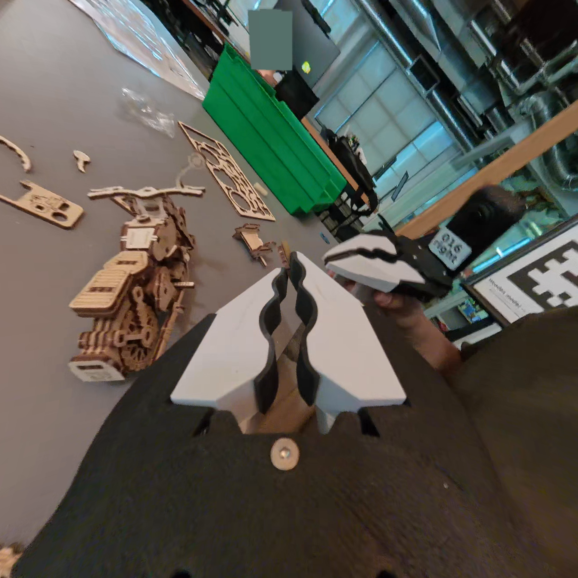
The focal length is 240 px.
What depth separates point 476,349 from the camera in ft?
1.103

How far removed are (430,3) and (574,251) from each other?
5363mm

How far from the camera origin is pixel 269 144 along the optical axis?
1.409 ft

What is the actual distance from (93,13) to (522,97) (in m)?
4.907

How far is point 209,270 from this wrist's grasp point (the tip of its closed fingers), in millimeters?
93

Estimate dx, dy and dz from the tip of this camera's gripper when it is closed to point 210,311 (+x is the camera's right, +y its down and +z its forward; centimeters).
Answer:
(-6.1, 3.2, 3.6)

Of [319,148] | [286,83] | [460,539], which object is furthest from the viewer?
[286,83]

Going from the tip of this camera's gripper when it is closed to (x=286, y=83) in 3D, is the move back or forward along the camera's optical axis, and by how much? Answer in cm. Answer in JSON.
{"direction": "forward", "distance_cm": 253.2}

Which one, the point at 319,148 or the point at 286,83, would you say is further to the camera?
the point at 286,83

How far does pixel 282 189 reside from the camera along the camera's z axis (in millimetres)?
453

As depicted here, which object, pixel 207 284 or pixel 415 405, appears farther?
pixel 207 284

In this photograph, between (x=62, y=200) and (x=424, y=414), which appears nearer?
(x=424, y=414)

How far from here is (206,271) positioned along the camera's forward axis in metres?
0.210

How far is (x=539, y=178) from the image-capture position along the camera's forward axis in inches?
125.17

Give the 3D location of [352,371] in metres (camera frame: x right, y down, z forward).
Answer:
(0.019, 0.024, 0.072)

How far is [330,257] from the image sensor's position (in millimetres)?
189

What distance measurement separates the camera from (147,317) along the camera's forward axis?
129 mm

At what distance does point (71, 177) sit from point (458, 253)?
0.336 m

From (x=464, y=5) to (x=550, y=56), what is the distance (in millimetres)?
1255

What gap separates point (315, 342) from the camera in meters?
0.082

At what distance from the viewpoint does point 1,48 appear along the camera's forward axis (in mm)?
186

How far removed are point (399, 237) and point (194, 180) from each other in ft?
0.794

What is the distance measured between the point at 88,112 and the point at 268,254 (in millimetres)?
213

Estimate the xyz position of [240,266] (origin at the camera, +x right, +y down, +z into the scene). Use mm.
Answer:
(-50, -23, 252)

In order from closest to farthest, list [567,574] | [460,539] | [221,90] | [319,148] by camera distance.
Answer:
[460,539]
[567,574]
[221,90]
[319,148]

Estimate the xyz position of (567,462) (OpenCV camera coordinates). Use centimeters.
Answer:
(17.3, 10.8, 15.1)

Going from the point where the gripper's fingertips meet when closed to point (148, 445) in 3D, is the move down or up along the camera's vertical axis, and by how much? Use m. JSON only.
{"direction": "down", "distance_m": 0.050}
